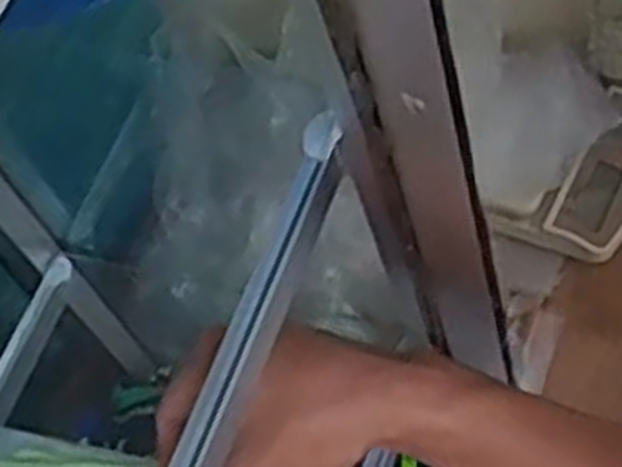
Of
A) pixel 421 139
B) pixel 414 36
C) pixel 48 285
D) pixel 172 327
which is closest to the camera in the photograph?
pixel 414 36

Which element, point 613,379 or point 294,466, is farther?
point 613,379

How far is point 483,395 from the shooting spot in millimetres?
481

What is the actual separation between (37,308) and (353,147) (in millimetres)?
314

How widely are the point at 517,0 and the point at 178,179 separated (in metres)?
0.30

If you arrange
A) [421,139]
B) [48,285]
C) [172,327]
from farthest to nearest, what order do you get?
[172,327], [48,285], [421,139]

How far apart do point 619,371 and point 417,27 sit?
0.57 metres

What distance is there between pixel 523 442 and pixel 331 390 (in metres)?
0.09

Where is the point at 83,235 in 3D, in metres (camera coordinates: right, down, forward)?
(-0.143, 0.002, 0.721)

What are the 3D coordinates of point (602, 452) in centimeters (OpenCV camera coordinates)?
(12.3, 9.3, 46.5)

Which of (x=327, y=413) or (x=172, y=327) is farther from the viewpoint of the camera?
(x=172, y=327)

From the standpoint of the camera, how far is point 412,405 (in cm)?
47.9

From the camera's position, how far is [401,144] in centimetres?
41.1

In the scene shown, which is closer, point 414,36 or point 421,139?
point 414,36

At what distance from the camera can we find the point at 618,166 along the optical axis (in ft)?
3.00

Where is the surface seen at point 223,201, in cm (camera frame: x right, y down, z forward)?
(-6.6, -2.4, 86.1)

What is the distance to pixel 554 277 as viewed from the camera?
89.6 centimetres

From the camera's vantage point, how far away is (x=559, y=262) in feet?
2.93

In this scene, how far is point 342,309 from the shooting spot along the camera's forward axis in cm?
85.1

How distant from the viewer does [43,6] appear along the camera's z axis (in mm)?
583

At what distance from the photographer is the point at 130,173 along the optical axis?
883 millimetres

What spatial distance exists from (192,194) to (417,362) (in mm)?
412

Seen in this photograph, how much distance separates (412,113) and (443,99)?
0.046 ft
